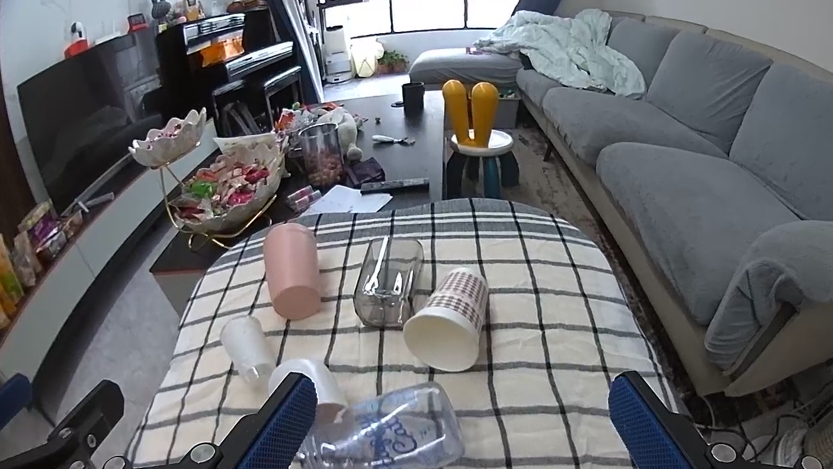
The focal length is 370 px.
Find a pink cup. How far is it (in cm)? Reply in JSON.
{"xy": [290, 254], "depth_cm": 39.6}
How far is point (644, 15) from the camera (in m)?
1.847
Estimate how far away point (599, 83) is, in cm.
164.0
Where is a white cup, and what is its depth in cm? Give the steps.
Position in the image: (442, 334)
Edge pixels: (428, 299), (479, 342)
Size in the image = √((479 − 428)² + (342 − 299)²) = 67 px
Real size ≈ 6.1 cm
Depth = focal length × real size / size in the image = 370 × 6.1 / 67 = 33.7 cm
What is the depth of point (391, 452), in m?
0.230
